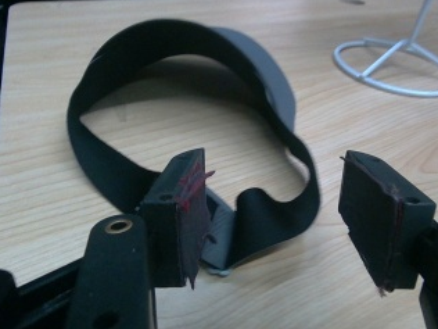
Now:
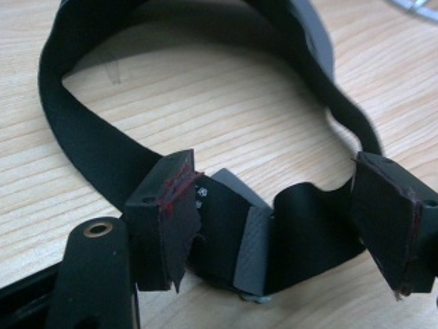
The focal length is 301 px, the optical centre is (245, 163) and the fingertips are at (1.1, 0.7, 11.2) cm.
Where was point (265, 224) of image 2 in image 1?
[229, 219]
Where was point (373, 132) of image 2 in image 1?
[315, 166]
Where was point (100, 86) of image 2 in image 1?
[110, 123]
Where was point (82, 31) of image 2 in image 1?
[103, 80]
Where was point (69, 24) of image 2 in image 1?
[93, 74]
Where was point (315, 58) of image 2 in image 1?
[272, 106]
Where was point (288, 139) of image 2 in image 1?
[254, 166]
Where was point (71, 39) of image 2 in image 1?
[94, 85]
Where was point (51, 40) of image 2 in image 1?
[81, 84]
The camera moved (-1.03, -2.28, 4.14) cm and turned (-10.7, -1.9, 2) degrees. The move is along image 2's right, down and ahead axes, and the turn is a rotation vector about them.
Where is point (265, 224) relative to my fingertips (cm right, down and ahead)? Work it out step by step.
Same point in image 1: (229, 219)
Lens distortion: small
With the camera's turn undone = (229, 219) rotated by (10.7, 1.9, -2) degrees = (240, 162)
Parallax in y = 162 - 224 = -62 px
Pixels from centre = 162 - 163 = -1 px
Depth = (focal length * move down - pixels from centre * move ahead) / parallax = (301 * (-2.28) - (-1) * 4.14) / (-62) = (-686.28 - (-4.14)) / (-62) = -682.14 / (-62) = 11.0 cm
Right of the camera = (x - centre x) * depth / focal length = (265 - 245) * 11.0 / 301 = 0.7 cm
Down from the camera = (y - centre y) * depth / focal length = (224 - 163) * 11.0 / 301 = 2.2 cm
From the fingertips = (right, down, depth) - fingertips = (0.7, 2.2, 11.0) - (1.1, 0.7, 11.2) = (-0.4, 1.5, -0.2) cm
Between the fingers? maybe
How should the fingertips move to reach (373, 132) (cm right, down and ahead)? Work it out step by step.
Same point in image 1: (315, 166)
Lens distortion: small
With the camera's turn undone = (315, 166) rotated by (10.7, 1.9, -2) degrees = (326, 106)
Parallax in x = 326 - 373 = -47 px
Pixels from centre = 326 - 245 = 81 px
Depth = (focal length * move right - pixels from centre * move ahead) / parallax = (301 * (-1.03) - 81 * 4.14) / (-47) = (-310.03 - 335.34) / (-47) = -645.37 / (-47) = 13.7 cm
Right of the camera = (x - centre x) * depth / focal length = (373 - 245) * 13.7 / 301 = 5.8 cm
Down from the camera = (y - centre y) * depth / focal length = (132 - 163) * 13.7 / 301 = -1.4 cm
From the fingertips = (right, down, depth) - fingertips = (5.8, -1.4, 13.7) - (1.1, 0.7, 11.2) = (4.7, -2.1, 2.5) cm
Between the fingers? no
